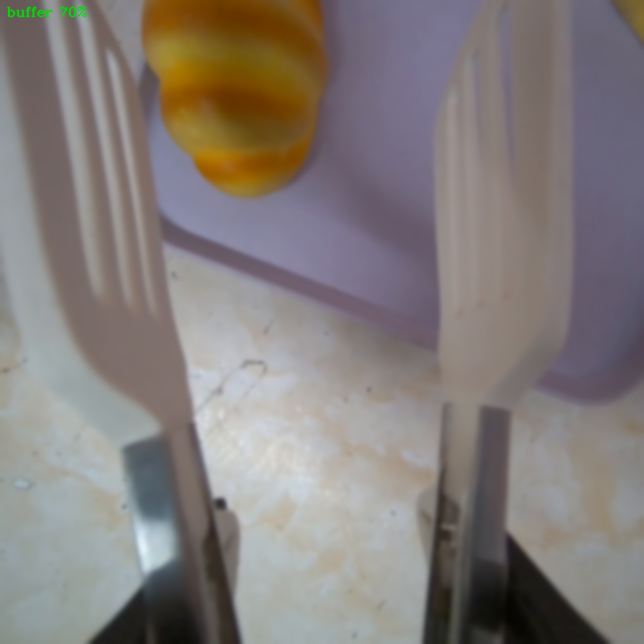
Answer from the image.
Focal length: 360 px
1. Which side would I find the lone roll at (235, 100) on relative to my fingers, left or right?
I'm going with left.
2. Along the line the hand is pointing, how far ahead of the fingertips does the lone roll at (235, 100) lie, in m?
About 0.086 metres along the axis.
